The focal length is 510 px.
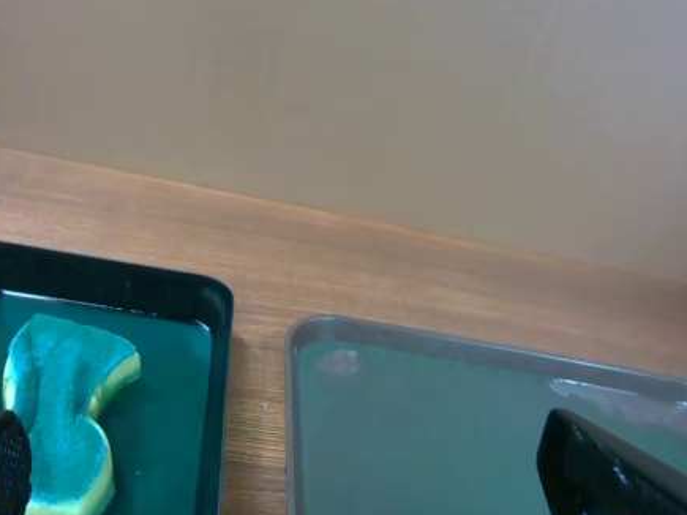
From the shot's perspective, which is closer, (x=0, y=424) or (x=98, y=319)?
(x=0, y=424)

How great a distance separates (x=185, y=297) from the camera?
14.30 inches

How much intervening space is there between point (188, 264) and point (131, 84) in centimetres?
21.7

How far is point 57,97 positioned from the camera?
508 millimetres

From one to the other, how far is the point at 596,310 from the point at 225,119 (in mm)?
460

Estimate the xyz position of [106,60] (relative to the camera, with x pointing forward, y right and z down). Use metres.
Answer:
(0.498, -0.242, -0.201)

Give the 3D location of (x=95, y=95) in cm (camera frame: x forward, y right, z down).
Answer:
(51.4, -26.2, -17.1)

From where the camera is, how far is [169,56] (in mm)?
504

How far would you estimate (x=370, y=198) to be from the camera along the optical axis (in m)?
0.622

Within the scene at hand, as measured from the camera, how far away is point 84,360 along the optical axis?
10.67 inches

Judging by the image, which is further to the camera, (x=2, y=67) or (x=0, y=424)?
(x=2, y=67)

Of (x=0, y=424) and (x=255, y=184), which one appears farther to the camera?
(x=255, y=184)

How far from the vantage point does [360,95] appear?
55.5cm

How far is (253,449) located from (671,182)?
0.618 m

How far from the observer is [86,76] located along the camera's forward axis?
502mm

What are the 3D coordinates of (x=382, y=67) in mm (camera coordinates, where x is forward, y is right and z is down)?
(542, 40, -199)

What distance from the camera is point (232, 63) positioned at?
518mm

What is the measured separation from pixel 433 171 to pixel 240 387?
0.377 m

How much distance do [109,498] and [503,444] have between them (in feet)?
0.846

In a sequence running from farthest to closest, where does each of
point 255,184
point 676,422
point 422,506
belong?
point 255,184 → point 676,422 → point 422,506

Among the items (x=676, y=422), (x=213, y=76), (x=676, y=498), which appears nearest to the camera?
(x=676, y=498)

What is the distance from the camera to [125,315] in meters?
0.358

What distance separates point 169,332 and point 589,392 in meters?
0.348
